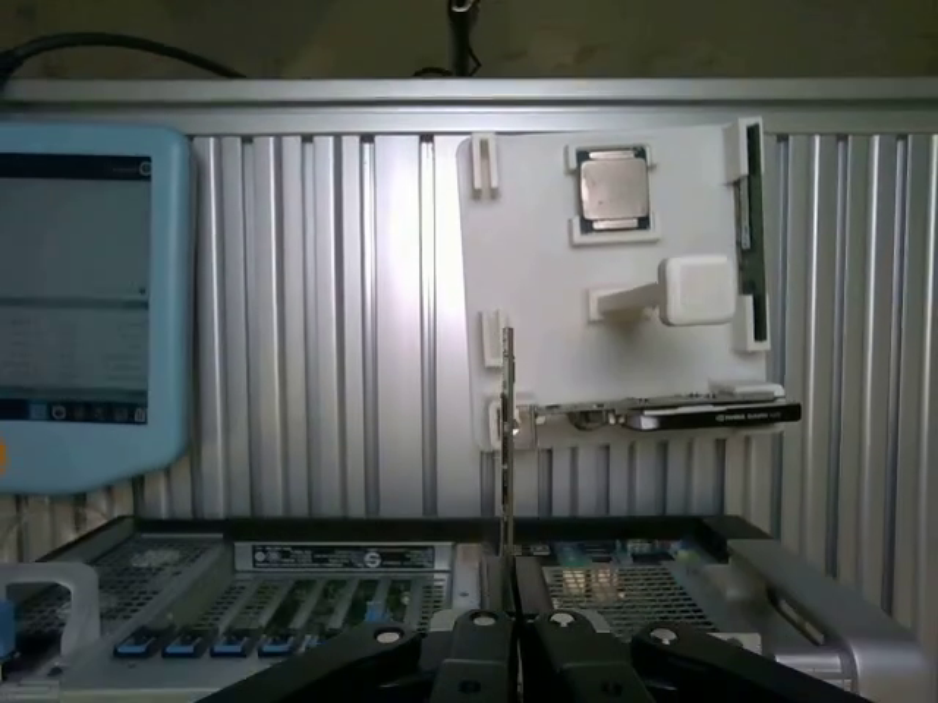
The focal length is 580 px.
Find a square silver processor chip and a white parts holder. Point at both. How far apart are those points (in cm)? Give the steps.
Square silver processor chip: pixel (613, 175), depth ≈ 36.4 cm
White parts holder: pixel (692, 293), depth ≈ 23.7 cm
Difference across the image ≈ 8.9 cm
Depth difference = 36.4 − 23.7 = 12.7 cm
Distance = √(difference across the image² + depth difference²) = √(8.9² + 12.7²) = 15.5 cm
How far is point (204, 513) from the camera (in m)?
0.390
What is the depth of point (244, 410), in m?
0.387
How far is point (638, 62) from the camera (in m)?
1.243
